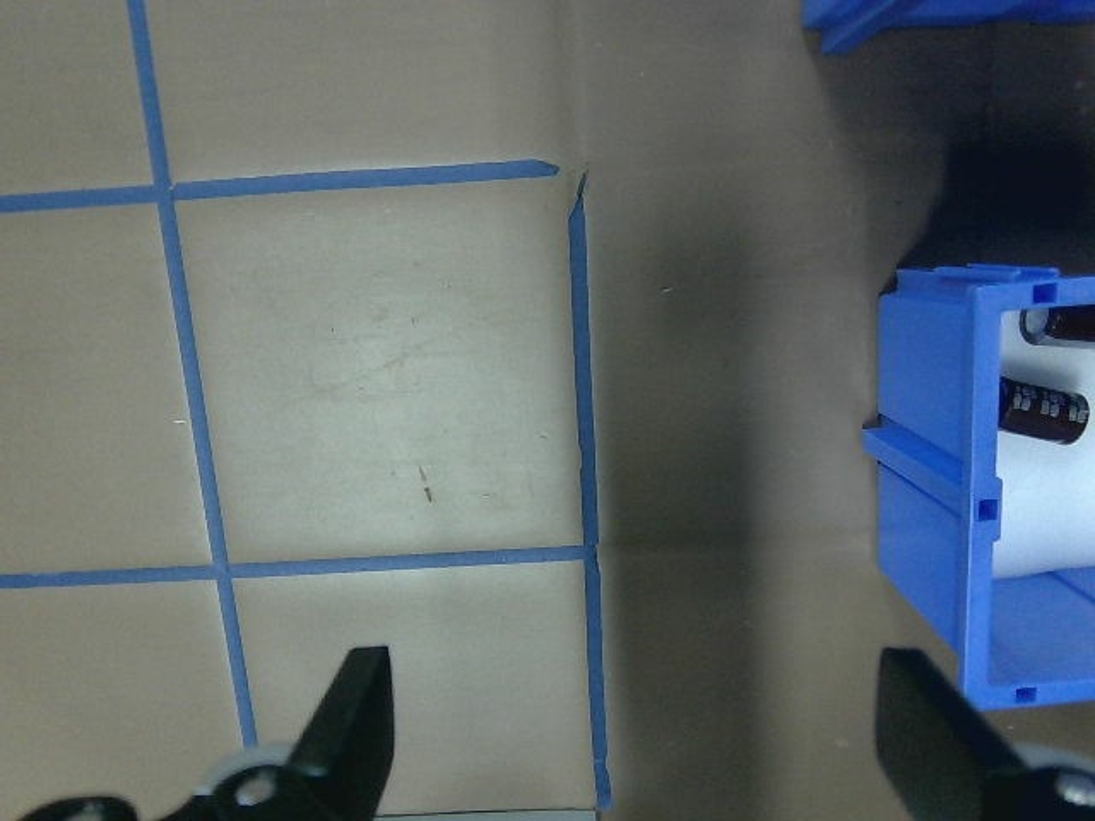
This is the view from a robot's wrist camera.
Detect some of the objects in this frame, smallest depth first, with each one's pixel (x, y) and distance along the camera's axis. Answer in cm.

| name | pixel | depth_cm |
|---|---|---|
| blue plastic object | [1029, 640] | 43.3 |
| dark cylindrical battery | [1070, 327] | 44.2 |
| dark cylindrical battery | [1025, 409] | 45.2 |

